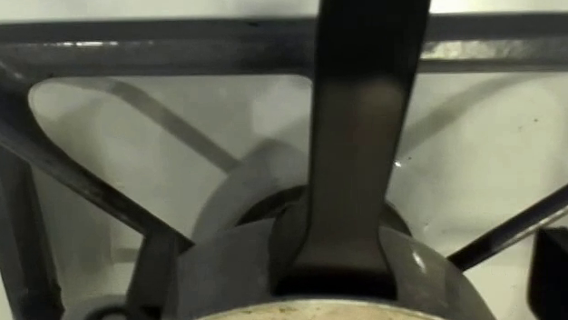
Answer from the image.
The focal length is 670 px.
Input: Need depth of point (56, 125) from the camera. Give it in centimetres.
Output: 25.5 cm
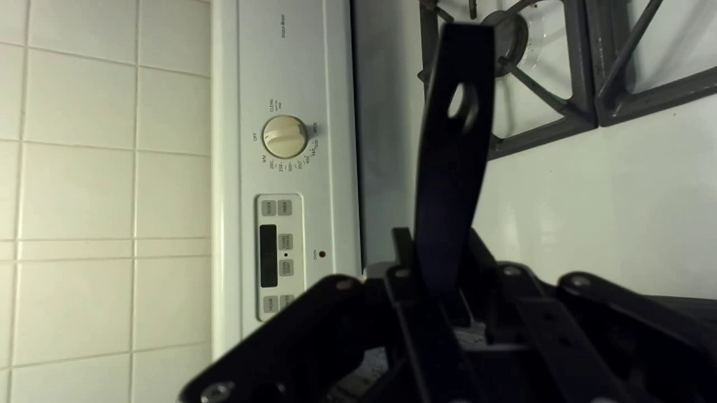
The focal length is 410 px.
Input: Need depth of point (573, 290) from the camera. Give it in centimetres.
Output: 11.7 cm
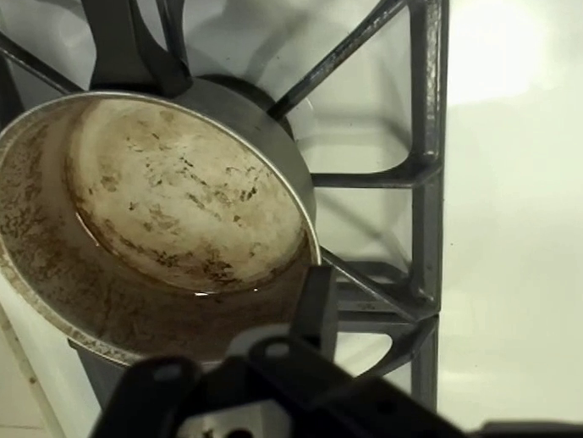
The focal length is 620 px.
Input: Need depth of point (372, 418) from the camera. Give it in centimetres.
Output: 8.9 cm
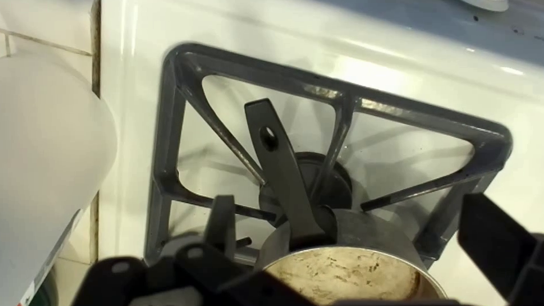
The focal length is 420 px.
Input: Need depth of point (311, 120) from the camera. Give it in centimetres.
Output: 34.0 cm
